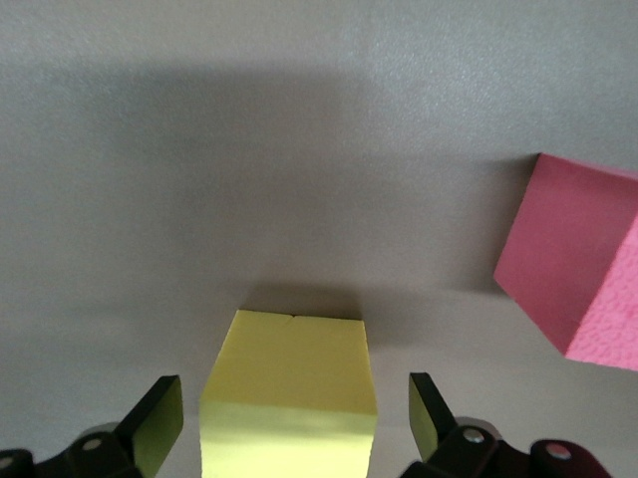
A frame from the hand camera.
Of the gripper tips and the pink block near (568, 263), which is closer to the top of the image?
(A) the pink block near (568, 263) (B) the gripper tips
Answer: (A)
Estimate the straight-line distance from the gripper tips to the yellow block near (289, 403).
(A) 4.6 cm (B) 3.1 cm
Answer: (B)
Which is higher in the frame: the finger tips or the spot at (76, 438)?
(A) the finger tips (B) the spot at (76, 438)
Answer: (A)
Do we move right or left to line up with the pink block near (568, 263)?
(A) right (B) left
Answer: (A)
